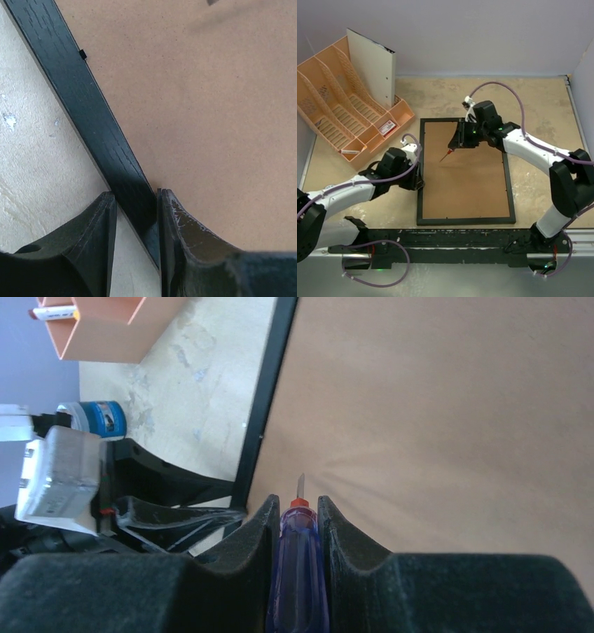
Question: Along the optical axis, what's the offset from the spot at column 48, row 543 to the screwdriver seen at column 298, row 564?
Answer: -11.9 centimeters

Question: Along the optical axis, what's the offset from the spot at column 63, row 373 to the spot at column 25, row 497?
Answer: -38.4 centimeters

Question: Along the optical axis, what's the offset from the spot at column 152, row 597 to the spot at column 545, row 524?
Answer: 13.8 centimeters

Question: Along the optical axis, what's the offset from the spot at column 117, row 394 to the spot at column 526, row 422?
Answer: -30.2 centimeters

